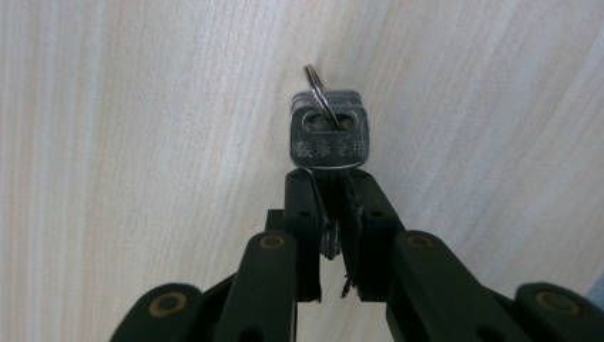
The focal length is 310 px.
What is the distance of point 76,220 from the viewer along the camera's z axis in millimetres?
116

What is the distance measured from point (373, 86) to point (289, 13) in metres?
0.034

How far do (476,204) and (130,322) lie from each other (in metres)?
0.107

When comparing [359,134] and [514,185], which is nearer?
[359,134]

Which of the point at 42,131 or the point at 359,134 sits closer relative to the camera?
the point at 359,134

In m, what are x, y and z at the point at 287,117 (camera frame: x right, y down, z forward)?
(-0.004, -0.017, 0.098)

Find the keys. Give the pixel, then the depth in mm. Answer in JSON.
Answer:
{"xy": [329, 131], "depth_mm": 82}

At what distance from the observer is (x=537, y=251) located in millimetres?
112

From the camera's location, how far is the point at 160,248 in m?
0.118

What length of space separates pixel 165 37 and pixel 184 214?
0.060 meters

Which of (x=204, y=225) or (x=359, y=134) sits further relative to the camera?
(x=204, y=225)

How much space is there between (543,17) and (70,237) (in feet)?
0.583

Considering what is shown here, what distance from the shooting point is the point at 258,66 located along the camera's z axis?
0.319 ft

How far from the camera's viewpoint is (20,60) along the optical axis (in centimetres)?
10.0

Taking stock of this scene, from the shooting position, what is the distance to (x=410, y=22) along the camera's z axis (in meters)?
0.092

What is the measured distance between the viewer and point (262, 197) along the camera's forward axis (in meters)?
0.110

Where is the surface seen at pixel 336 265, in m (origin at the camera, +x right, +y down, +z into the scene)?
(0.011, 0.030, 0.097)

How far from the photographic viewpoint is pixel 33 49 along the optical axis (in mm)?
98
